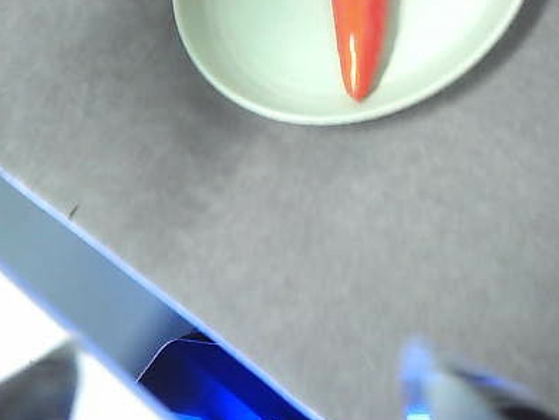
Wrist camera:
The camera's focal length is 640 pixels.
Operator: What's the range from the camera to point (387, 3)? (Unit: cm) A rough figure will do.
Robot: 37 cm
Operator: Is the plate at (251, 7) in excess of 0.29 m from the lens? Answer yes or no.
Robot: yes
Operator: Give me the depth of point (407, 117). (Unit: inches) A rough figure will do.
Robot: 14 in
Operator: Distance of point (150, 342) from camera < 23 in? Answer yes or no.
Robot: no
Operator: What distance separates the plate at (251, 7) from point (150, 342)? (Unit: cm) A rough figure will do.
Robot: 76 cm
